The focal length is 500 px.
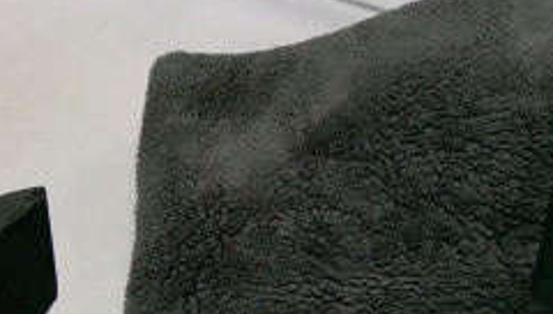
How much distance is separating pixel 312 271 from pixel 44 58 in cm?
18.5

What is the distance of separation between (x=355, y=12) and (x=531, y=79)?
10.1 cm

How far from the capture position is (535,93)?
137 mm

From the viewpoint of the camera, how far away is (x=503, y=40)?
0.493 ft

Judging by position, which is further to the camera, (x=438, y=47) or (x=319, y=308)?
(x=438, y=47)

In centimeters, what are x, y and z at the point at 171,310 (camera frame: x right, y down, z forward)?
(-2.8, 4.1, 13.2)

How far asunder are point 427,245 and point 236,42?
13.5 centimetres

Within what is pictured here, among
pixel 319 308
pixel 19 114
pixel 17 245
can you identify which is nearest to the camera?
pixel 17 245

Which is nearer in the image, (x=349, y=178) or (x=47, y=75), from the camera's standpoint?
(x=349, y=178)

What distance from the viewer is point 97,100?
216 millimetres

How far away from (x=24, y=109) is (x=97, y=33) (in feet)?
0.179

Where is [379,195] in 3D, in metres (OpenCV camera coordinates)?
(0.027, 0.010, 0.136)

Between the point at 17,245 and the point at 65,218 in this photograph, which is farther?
the point at 65,218

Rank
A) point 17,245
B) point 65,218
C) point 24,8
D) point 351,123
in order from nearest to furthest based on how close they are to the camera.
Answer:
point 17,245, point 351,123, point 65,218, point 24,8

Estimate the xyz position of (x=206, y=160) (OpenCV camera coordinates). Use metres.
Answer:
(-0.022, 0.001, 0.158)

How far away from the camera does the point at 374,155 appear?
5.62 inches

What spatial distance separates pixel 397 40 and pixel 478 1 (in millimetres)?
28

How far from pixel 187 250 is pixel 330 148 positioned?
51mm

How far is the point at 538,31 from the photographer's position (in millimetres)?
149

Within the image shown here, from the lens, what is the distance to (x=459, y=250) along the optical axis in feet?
0.406

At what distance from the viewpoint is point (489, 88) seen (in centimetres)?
14.2

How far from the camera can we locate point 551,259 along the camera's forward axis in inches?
3.22

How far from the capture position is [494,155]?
131 mm
